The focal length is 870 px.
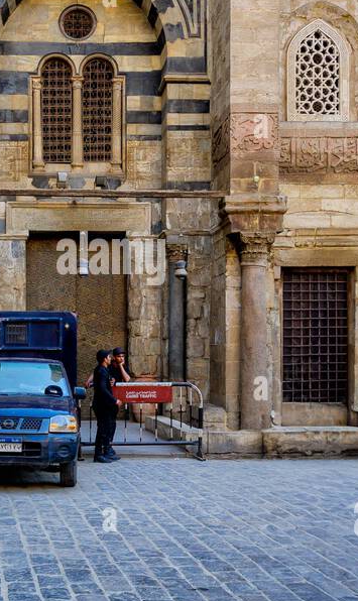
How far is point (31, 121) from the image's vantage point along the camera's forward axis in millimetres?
18673

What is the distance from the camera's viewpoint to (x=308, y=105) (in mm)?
17764

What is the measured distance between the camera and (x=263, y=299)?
52.8 feet

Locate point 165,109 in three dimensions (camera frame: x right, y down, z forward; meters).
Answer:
(-0.29, -4.00, 18.31)

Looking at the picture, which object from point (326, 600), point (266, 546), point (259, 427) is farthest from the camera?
point (259, 427)

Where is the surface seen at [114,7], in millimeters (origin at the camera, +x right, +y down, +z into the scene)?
(-1420, -6386, 18984)

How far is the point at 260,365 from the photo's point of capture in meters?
15.9

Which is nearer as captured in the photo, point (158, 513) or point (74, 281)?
point (158, 513)

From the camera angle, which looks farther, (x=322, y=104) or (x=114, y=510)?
(x=322, y=104)

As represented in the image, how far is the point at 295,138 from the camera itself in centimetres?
1749

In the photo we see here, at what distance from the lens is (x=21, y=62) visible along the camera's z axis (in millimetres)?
18679

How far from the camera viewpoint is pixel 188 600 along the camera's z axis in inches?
229

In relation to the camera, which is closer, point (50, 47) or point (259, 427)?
point (259, 427)

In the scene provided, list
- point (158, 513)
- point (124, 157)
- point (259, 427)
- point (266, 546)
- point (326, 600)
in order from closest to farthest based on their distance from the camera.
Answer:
1. point (326, 600)
2. point (266, 546)
3. point (158, 513)
4. point (259, 427)
5. point (124, 157)

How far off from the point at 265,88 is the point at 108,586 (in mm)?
11979

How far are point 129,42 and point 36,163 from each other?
11.0ft

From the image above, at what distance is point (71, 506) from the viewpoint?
373 inches

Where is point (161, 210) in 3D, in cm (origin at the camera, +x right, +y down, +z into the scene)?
(-38, -191, 1844)

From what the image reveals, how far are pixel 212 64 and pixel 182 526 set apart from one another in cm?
1197

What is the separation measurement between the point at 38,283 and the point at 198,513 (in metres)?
10.4

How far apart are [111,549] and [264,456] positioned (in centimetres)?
781

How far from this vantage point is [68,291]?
18.9 meters

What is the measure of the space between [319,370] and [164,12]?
26.3 feet
